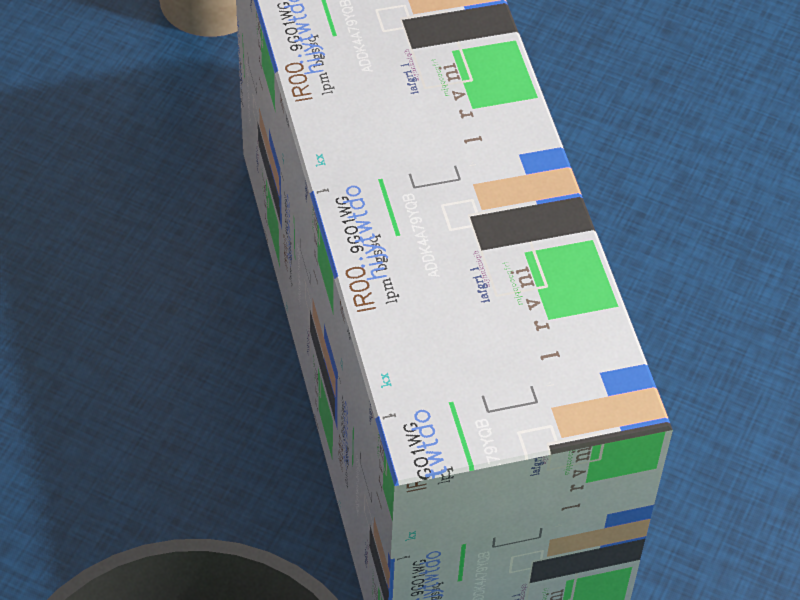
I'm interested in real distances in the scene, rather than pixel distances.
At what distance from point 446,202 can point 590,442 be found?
2.93 inches

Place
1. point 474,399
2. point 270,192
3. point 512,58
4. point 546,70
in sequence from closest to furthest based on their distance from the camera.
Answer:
point 474,399, point 512,58, point 270,192, point 546,70

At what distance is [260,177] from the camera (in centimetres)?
59.8

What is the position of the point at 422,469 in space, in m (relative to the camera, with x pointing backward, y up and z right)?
(-0.456, -0.037, 0.005)

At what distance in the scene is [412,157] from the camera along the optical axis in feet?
1.67

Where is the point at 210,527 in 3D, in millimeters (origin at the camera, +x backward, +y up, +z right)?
(-555, -61, -51)

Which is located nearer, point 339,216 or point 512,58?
point 339,216

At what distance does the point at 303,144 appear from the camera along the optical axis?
0.51 meters

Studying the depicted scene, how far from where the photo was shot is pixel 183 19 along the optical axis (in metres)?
0.66

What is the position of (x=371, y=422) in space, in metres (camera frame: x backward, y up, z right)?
(-0.471, -0.028, -0.006)

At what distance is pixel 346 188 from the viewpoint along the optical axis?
50.2cm

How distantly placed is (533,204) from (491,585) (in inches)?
3.66

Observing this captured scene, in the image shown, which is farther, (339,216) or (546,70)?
(546,70)

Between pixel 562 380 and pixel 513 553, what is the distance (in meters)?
0.05

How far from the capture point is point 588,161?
634 mm

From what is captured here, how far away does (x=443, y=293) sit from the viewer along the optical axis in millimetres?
484

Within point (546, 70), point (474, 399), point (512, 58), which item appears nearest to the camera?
point (474, 399)

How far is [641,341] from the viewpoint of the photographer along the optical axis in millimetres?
595

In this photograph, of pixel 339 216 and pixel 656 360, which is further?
pixel 656 360

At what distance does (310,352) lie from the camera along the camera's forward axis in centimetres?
55.8

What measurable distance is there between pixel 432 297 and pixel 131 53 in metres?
0.21

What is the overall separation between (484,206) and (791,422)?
0.434 feet

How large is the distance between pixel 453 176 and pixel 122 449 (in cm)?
13.0
